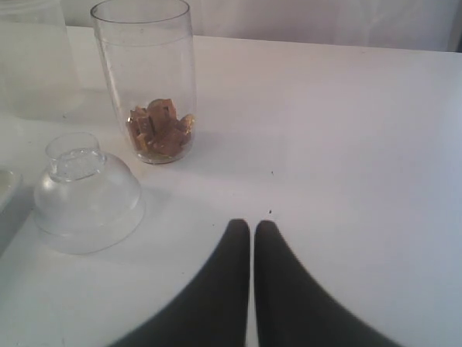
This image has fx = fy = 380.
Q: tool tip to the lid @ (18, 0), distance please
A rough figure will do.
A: around 17 in
